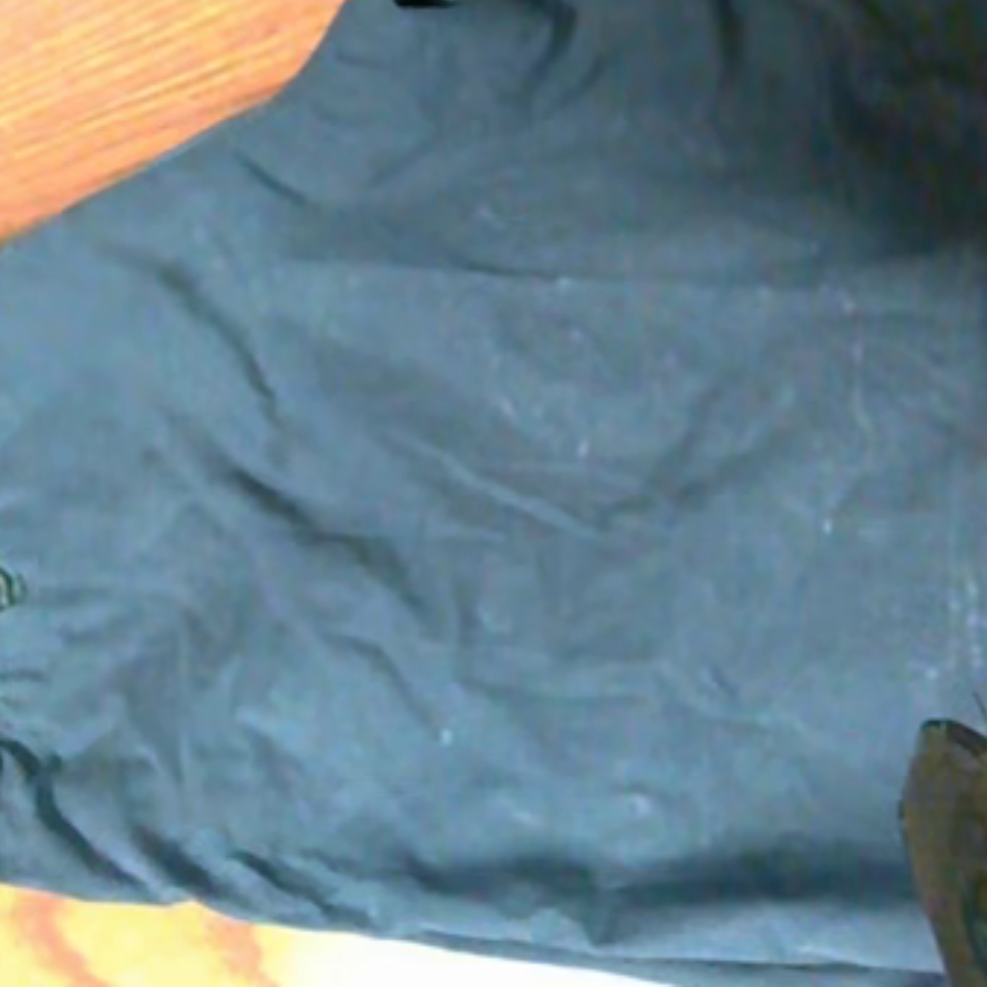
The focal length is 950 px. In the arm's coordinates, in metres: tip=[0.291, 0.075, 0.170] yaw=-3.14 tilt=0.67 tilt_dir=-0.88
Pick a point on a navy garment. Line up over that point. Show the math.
Navy garment: at (622, 417)
Going straight down, the gripper lands at: (736, 632)
Offset right in the picture ≈ -0.030 m
Offset up in the picture ≈ 0.060 m
Picture right, in the arm's axes = (cos(yaw), sin(yaw)) = (cos(-3.14), sin(-3.14)) = (-1.000, -0.002)
Picture up, in the arm's axes = (-sin(yaw), cos(yaw)) = (0.002, -1.000)
Move = offset right × picture right + offset up × picture up = -0.030 × (-1.000, -0.002) + 0.060 × (0.002, -1.000) = (0.030, -0.060) m
Target = tip + move = (0.291, 0.075) + (0.030, -0.060) = (0.321, 0.015) m
Length of the move = √(0.030² + (-0.060)²) = 0.067 m
Lined up before the move (within 0.02 m)? 0.067 ≥ 0.02, so no
